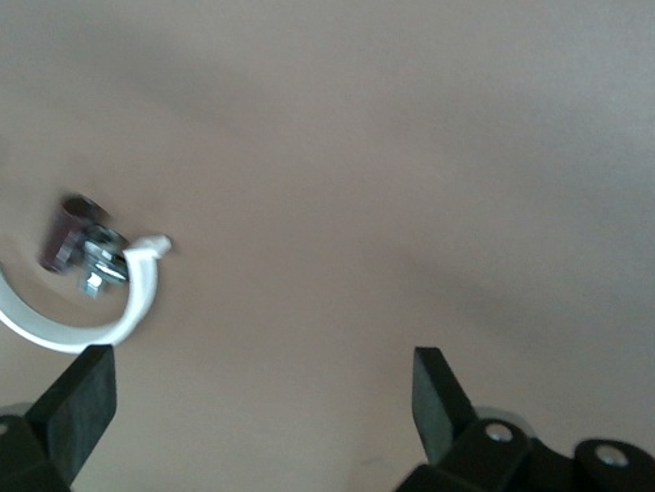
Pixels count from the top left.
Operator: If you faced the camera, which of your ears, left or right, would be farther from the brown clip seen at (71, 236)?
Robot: left
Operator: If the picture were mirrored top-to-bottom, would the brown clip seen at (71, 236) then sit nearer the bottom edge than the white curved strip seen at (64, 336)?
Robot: yes
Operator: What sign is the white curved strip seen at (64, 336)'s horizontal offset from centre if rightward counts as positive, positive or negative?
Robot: negative
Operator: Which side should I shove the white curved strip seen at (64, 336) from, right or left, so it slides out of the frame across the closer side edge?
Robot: right
